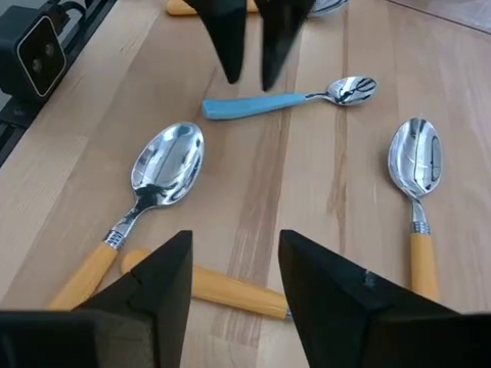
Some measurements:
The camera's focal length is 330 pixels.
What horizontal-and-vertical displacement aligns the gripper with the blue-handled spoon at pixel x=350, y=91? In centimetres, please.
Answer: 11.0 centimeters right and 3.1 centimeters up, roughly.
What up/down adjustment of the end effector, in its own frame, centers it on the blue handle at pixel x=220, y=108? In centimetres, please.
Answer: Go 2.0 centimeters up.
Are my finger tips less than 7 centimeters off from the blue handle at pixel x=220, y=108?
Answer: no
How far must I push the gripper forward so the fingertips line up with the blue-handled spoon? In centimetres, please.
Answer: 18.9 centimeters.
